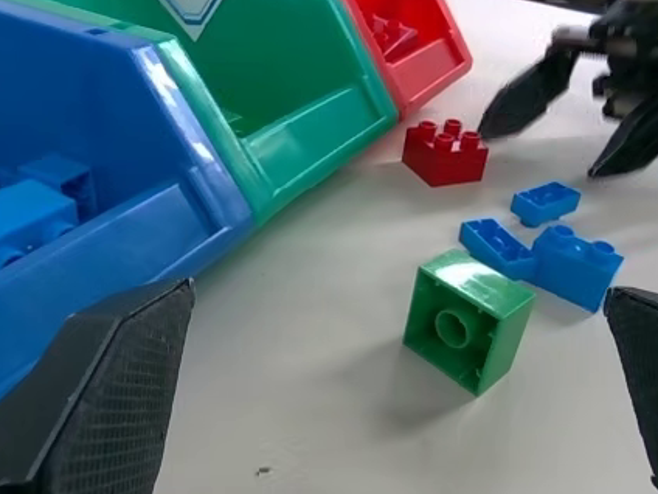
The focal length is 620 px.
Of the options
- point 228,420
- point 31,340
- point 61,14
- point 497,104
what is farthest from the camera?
point 497,104

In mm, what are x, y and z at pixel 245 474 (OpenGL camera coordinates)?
(-20, -56, -149)

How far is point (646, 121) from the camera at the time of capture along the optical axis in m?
0.293

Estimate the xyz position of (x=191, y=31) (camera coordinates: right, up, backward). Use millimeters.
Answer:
(-67, 105, -304)

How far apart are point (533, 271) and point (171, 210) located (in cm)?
13.4

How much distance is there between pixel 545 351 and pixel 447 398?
4.4cm

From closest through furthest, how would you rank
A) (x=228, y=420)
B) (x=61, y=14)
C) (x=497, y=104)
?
1. (x=228, y=420)
2. (x=61, y=14)
3. (x=497, y=104)

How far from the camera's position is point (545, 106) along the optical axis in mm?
343

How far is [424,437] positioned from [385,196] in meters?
0.138

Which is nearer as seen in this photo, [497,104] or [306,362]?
[306,362]

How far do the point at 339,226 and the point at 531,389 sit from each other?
0.105 m

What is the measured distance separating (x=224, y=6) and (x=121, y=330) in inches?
9.71

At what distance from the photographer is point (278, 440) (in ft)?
0.521

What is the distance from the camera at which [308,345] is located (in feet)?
0.625

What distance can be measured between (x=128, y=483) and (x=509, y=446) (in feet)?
0.392

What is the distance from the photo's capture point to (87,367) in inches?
2.66

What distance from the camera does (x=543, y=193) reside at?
0.271 meters

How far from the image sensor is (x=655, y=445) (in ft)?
0.273

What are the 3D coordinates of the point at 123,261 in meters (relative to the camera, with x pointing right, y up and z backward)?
(-0.052, -0.004, -0.159)

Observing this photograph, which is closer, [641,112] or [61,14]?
[61,14]

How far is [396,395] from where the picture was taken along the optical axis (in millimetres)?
177

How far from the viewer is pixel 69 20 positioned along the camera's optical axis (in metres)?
0.189

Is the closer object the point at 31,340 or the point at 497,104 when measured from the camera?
the point at 31,340
